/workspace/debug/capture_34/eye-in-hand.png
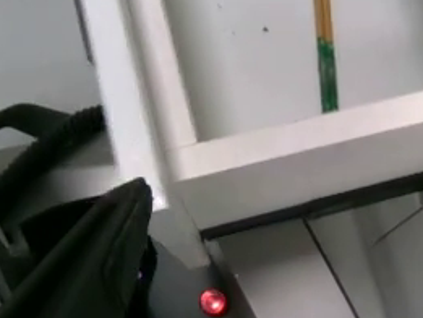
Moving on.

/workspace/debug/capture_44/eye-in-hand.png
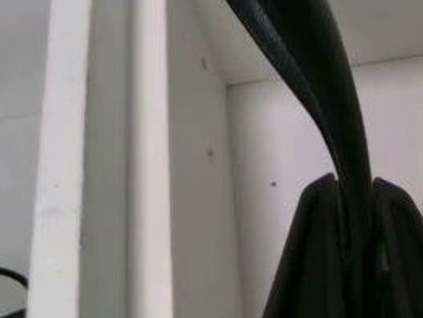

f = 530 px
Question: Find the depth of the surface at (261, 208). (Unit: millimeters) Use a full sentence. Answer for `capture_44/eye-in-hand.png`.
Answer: Looking through the camera, the surface at (261, 208) is about 359mm away.

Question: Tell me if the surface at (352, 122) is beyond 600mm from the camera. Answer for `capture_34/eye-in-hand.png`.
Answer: Nope

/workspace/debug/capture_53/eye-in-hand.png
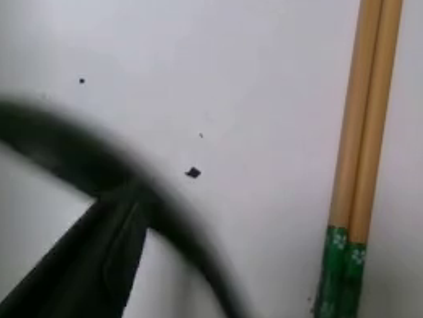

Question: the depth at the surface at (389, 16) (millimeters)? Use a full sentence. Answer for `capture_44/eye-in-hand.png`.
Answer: In camera coordinates, the surface at (389, 16) has a depth of 344mm.

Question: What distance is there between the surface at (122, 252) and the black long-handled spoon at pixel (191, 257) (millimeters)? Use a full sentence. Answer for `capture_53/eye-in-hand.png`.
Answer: The distance separating the surface at (122, 252) and the black long-handled spoon at pixel (191, 257) is roughly 64mm.

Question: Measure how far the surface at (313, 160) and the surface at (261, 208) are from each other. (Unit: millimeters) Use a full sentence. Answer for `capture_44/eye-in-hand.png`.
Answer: distance from the surface at (313, 160) to the surface at (261, 208) is roughly 50mm

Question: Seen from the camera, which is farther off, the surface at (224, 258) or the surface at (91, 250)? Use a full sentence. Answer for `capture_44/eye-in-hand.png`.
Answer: For the surface at (224, 258) versus the surface at (91, 250), the deeper object is the surface at (224, 258).

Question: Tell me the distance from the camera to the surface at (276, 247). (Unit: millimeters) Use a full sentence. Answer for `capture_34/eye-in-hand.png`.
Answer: The surface at (276, 247) lies at roughly 518mm from the camera.

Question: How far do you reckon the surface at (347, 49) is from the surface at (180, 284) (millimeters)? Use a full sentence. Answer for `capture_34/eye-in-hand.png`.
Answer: Between the surface at (347, 49) and the surface at (180, 284), the distance is 273mm.

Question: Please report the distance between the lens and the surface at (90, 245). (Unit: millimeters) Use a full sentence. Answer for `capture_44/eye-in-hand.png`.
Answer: Along the camera's viewing axis, the surface at (90, 245) is 188mm out.

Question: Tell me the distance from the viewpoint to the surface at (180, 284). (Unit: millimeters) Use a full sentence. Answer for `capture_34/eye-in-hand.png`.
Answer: Along the camera's viewing axis, the surface at (180, 284) is 524mm out.

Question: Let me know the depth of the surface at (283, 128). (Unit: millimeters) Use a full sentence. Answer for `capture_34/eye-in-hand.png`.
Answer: The camera is separated from the surface at (283, 128) by 284mm.

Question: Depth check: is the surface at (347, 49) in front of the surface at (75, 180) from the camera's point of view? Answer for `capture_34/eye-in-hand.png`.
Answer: Yep

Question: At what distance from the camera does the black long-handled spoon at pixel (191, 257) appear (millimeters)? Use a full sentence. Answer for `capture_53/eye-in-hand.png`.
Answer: The distance from the camera to the black long-handled spoon at pixel (191, 257) is 171mm.

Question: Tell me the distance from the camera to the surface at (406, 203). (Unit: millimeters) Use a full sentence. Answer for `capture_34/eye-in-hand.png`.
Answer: From the look of it, the surface at (406, 203) is 486mm from the camera.

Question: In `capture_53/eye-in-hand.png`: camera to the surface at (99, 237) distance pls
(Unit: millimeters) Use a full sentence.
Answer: From the look of it, the surface at (99, 237) is 105mm from the camera.

